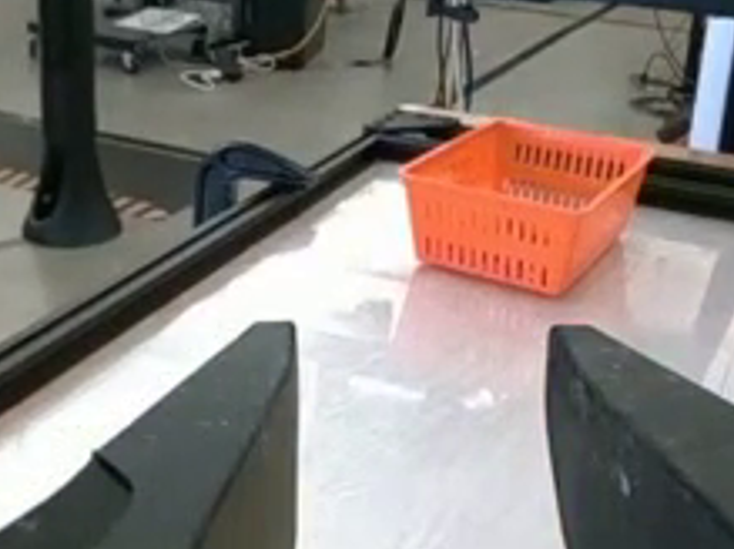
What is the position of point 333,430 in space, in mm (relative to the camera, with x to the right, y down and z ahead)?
(-15, 65, 464)

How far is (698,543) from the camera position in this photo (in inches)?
2.95

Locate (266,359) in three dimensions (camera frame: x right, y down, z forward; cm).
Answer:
(-0.9, 0.7, 9.6)

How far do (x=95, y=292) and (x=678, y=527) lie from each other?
0.50 m

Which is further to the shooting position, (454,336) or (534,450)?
(454,336)

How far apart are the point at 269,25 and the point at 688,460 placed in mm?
5307

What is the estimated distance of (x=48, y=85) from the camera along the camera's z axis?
112.36 inches

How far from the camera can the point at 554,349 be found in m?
0.10

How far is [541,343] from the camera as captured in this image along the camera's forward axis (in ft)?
1.81

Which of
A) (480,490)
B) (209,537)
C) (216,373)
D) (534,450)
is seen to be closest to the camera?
(209,537)

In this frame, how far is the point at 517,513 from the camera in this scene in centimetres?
41.7

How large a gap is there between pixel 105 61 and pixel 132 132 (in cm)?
117.9

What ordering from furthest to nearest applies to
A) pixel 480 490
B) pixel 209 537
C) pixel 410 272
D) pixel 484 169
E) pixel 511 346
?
pixel 484 169 → pixel 410 272 → pixel 511 346 → pixel 480 490 → pixel 209 537

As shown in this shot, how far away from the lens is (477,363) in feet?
1.73

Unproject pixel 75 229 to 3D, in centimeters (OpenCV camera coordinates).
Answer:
(-81.5, -12.8, 300.4)

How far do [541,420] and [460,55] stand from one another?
36.77 inches

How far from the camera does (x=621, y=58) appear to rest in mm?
4906

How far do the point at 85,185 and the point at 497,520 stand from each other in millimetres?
2718

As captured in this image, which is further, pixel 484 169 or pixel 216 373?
pixel 484 169

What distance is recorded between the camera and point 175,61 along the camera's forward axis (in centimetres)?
497.2

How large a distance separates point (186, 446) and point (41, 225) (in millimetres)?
3055

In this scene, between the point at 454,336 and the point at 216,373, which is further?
the point at 454,336

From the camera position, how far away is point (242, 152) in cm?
71.7
